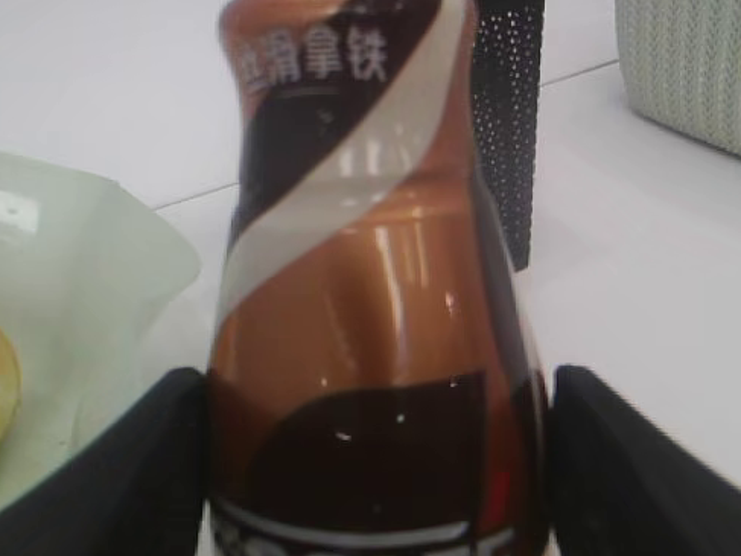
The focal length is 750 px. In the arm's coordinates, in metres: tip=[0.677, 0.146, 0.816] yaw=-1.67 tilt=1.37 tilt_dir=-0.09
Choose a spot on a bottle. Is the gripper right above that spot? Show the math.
Bottle: pixel (379, 396)
Going straight down, the gripper lands at: (378, 424)
Error right in the image ≈ 0.001 m
Error up in the image ≈ -0.017 m (measured parallel to the ground, though from here the point appears above the landing spot)
Image right, in the arm's axes = (cos(yaw), sin(yaw)) = (cos(-1.67), sin(-1.67)) = (-0.099, -0.995)
Image up, in the arm's axes = (-sin(yaw), cos(yaw)) = (0.995, -0.099)
Move = error right · image right + error up · image up = 0.001 · (-0.099, -0.995) + (-0.017) · (0.995, -0.099) = (-0.017, 0.001) m
New position = tip + move = (0.677, 0.146) + (-0.017, 0.001) = (0.660, 0.147) m
Length of the move = √((-0.017)² + 0.001²) = 0.017 m
Lined up (within 0.02 m)? 0.017 < 0.02, so yes
